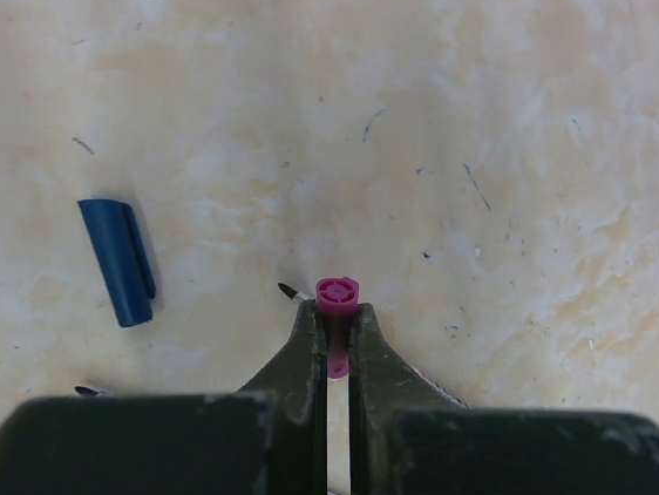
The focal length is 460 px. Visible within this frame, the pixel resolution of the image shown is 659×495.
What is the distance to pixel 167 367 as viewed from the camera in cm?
15.9

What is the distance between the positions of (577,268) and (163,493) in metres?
0.232

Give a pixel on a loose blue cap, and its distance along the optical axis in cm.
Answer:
(117, 262), 14.5 cm

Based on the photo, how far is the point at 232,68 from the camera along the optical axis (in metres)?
0.164

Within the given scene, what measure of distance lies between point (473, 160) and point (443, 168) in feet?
0.051

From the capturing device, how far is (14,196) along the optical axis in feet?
0.470

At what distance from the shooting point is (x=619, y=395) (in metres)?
0.233

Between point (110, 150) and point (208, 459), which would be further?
point (110, 150)

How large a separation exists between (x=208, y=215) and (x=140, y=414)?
0.440ft

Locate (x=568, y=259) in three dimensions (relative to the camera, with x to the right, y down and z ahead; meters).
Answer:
(0.116, 0.006, 0.218)

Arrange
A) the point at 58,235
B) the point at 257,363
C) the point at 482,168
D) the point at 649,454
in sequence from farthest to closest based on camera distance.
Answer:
1. the point at 482,168
2. the point at 257,363
3. the point at 58,235
4. the point at 649,454

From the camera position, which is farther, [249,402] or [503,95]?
[503,95]

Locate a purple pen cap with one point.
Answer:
(337, 295)

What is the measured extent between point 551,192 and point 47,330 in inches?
8.39

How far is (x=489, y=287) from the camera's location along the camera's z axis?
0.203 meters

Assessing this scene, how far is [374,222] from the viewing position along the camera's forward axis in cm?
18.4

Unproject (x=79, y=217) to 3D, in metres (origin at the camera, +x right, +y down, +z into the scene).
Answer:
(-0.081, -0.010, 0.149)

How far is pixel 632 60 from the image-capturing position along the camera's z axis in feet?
0.754

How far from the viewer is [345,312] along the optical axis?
0.418 ft
